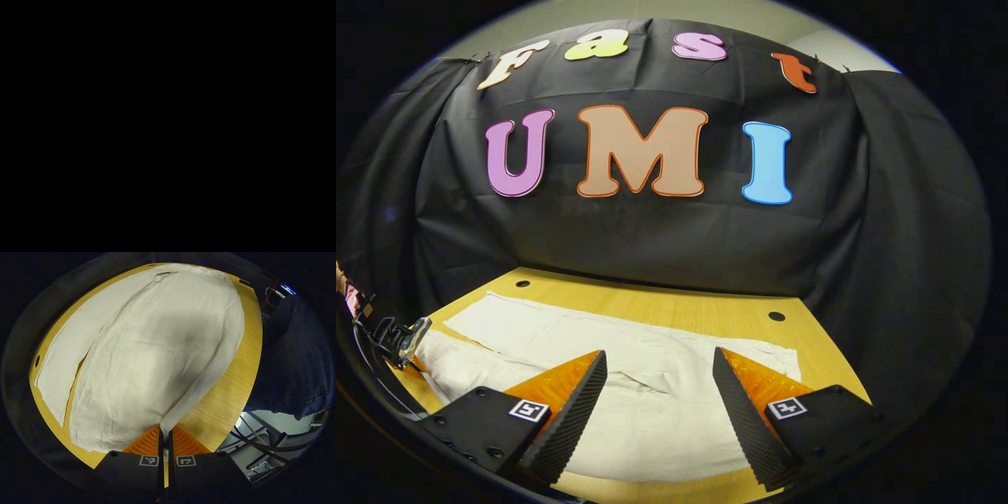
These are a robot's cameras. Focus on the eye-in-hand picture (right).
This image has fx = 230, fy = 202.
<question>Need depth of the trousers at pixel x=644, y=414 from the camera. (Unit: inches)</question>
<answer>9.9 in</answer>
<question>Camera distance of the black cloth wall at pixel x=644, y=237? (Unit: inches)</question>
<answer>23.5 in</answer>
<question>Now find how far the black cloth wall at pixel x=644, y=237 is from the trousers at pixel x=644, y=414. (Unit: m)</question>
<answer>0.473 m</answer>
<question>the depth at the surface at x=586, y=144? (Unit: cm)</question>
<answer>48.5 cm</answer>
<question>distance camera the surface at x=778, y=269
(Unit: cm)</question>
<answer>66.1 cm</answer>
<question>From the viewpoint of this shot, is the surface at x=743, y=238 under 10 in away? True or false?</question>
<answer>false</answer>
